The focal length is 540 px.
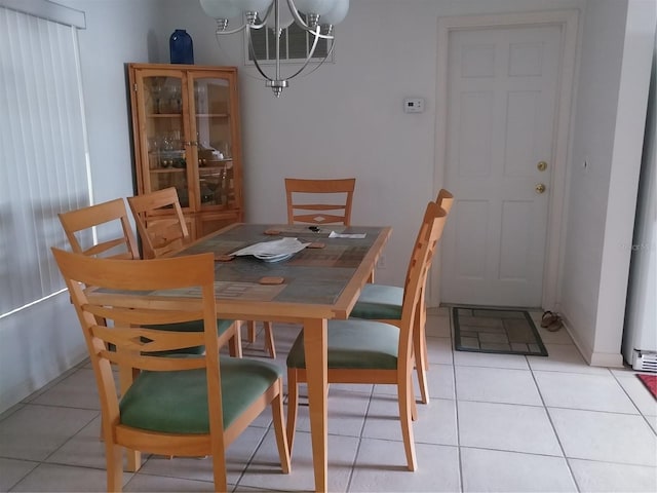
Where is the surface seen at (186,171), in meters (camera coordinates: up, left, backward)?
(0.52, 0.98, -3.70)

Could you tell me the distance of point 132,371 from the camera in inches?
76.9

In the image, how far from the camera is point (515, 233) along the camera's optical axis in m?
3.75

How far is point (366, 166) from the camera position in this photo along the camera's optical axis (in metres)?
3.77

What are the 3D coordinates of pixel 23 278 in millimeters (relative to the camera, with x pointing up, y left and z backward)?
(-160, 1511, -2648)

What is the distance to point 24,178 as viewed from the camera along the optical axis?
262 centimetres

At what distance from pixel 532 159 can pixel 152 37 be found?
2754mm

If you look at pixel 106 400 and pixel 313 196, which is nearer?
pixel 106 400

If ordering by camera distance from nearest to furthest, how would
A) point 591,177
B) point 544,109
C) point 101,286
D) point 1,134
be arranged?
point 101,286 < point 1,134 < point 591,177 < point 544,109

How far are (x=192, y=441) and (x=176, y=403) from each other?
5.2 inches

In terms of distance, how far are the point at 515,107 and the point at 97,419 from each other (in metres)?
3.09

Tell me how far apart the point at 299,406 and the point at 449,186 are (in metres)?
1.99

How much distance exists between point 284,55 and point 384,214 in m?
1.32

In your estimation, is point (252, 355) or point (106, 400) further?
point (252, 355)

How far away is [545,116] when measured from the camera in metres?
3.56

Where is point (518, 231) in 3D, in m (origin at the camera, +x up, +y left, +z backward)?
(0.10, -1.33, -3.74)

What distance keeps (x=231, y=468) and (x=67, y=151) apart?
1939mm

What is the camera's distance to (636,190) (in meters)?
2.65

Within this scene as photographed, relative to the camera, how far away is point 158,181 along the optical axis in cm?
369

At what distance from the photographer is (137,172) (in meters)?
3.53

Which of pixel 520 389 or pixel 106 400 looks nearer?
pixel 106 400

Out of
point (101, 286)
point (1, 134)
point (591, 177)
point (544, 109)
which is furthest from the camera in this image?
point (544, 109)

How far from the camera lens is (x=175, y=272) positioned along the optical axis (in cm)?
134
